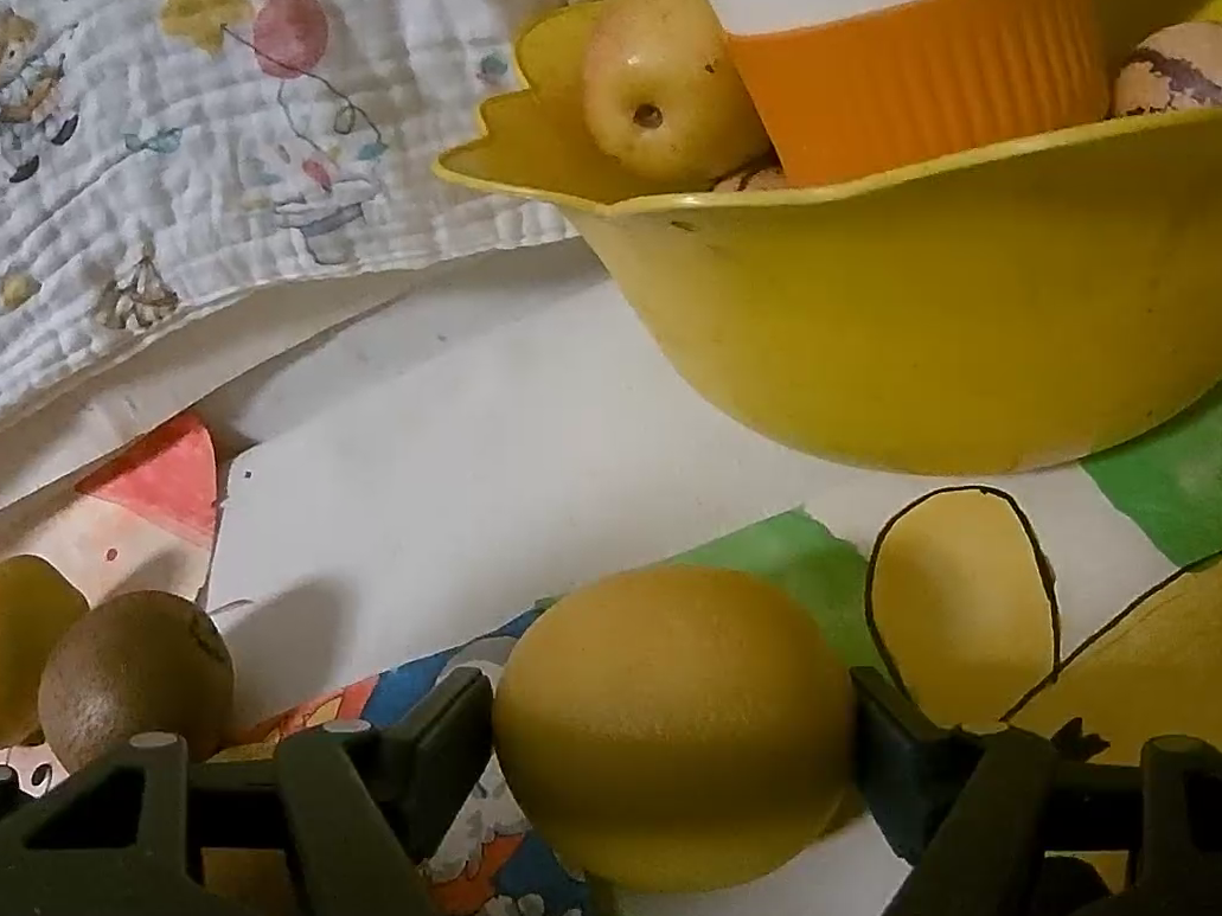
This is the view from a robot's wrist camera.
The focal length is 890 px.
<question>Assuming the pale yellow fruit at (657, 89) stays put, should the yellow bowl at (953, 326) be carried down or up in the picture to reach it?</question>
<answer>up</answer>
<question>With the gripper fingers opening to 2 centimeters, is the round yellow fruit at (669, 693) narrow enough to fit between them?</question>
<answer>no</answer>
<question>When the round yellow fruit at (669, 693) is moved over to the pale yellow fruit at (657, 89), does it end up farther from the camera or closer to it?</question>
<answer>farther</answer>
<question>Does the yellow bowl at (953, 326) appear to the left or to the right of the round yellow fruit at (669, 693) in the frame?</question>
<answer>right</answer>
